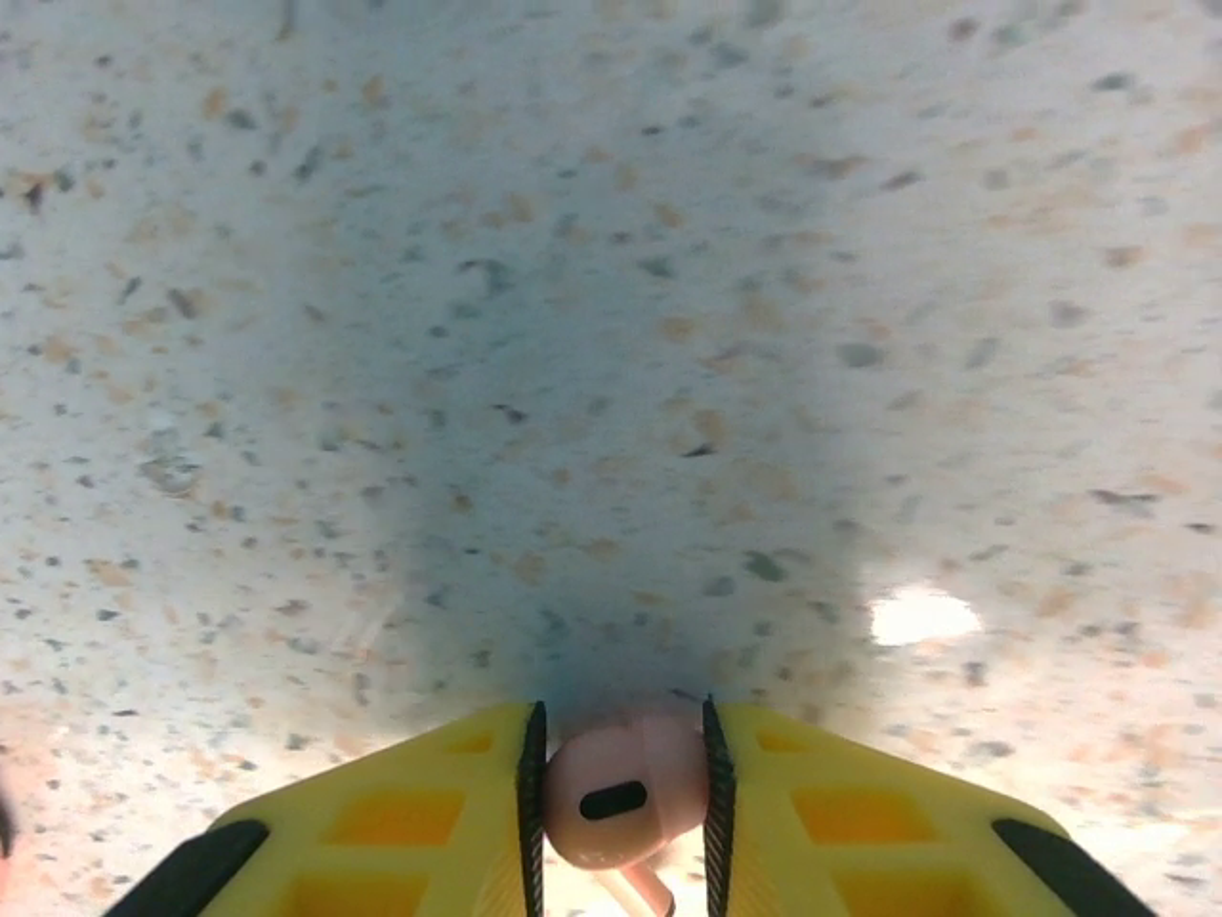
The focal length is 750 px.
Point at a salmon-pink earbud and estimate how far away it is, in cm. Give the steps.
Position in the image: (621, 788)
Endpoints: (598, 869), (653, 714)
Size in pixels = sqrt((653 - 598)^2 + (869 - 714)^2) = 164 px
Real size ≈ 1.8 cm
Distance = focal length * real size / size in pixels = 750 * 1.8 / 164 = 8.2 cm
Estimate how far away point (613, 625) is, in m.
0.092
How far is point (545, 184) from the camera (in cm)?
7.7
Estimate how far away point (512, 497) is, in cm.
8.8
